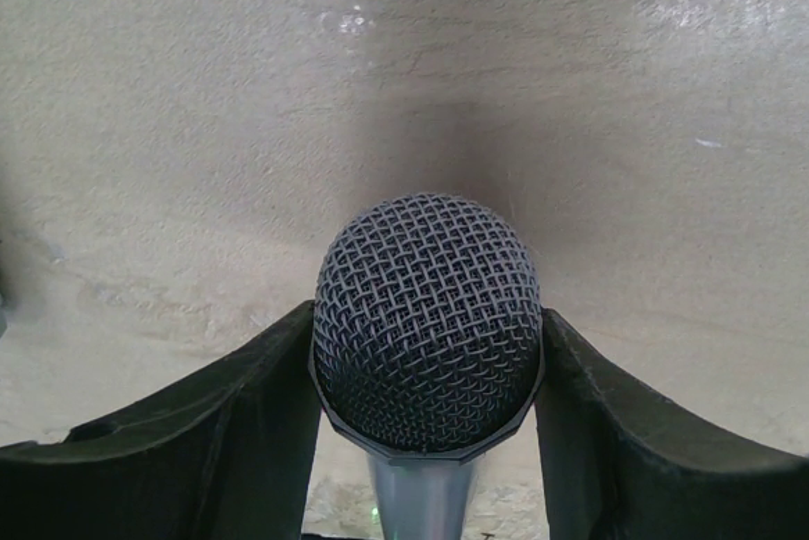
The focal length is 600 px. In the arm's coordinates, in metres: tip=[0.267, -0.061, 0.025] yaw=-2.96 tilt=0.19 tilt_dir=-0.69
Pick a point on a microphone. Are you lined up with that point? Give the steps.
Microphone: pixel (428, 364)
Going straight down, the gripper lands at: (432, 315)
Error right in the image ≈ 0.006 m
Error up in the image ≈ 0.027 m (measured in the arm's xy plane; from this camera angle, the point appears below the landing spot)
Image right, in the arm's axes = (cos(yaw), sin(yaw)) = (cos(-2.96), sin(-2.96)) = (-0.984, -0.181)
Image up, in the arm's axes = (-sin(yaw), cos(yaw)) = (0.181, -0.984)
Move = error right × image right + error up × image up = 0.006 × (-0.984, -0.181) + 0.027 × (0.181, -0.984) = (-0.001, -0.028) m
Target = tip + move = (0.267, -0.061) + (-0.001, -0.028) = (0.266, -0.089) m
Distance to move = √((-0.001)² + (-0.028)²) = 0.028 m
Lined up (within 0.02 m)? 0.028 ≥ 0.02, so no
